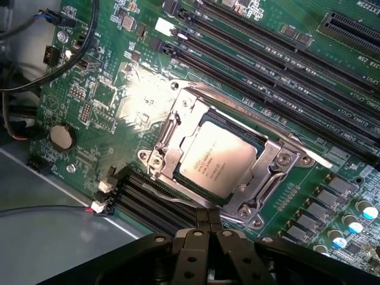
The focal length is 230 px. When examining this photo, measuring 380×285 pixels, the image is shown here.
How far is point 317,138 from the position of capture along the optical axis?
13.5 centimetres

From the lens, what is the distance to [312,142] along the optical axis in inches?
5.40

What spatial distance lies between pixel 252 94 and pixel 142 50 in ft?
0.24

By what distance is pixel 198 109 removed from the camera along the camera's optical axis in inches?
5.65

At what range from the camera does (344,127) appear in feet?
0.42

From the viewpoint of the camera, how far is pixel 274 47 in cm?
12.7

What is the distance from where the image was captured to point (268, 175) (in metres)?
0.14

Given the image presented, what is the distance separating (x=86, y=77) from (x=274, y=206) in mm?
158

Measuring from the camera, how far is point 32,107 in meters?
0.20

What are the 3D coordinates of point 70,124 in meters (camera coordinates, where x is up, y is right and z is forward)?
(0.017, -0.093, 0.181)

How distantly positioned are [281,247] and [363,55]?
0.345 feet

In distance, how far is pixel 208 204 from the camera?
0.16m

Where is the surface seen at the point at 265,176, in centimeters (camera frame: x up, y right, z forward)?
(-1.9, 4.7, 14.5)

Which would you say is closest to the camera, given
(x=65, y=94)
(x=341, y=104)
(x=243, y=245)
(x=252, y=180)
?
(x=243, y=245)

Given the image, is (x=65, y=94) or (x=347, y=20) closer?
(x=347, y=20)

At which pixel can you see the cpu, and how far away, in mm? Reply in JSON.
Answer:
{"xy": [216, 159], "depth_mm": 148}

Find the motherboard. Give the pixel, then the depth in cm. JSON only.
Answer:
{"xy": [113, 100], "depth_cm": 16.5}

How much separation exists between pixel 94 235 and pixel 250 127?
0.445 feet

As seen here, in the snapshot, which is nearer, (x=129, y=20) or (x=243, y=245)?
(x=243, y=245)
